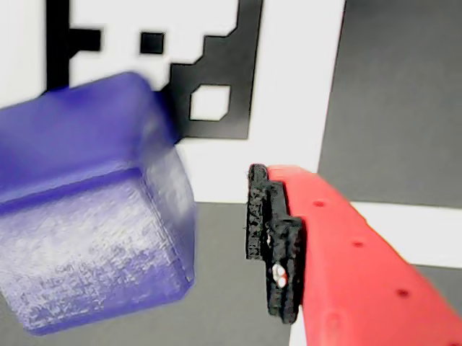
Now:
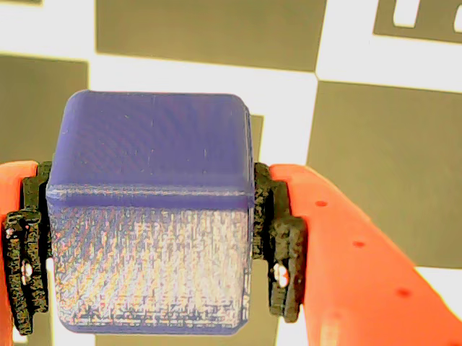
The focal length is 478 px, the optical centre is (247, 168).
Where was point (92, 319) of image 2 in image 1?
moved
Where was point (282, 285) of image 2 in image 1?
moved
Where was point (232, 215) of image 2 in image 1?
moved
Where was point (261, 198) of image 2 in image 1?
moved
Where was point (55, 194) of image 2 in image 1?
out of view
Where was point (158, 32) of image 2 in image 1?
out of view
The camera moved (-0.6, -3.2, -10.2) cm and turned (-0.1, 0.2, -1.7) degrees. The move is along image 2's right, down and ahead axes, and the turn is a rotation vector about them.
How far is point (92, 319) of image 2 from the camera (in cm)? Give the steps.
In image 1: it moved, so can't triangulate
Estimated depth ~ 11.0 cm
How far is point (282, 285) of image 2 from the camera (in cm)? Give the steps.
In image 1: it moved, so can't triangulate
Estimated depth ~ 10.3 cm
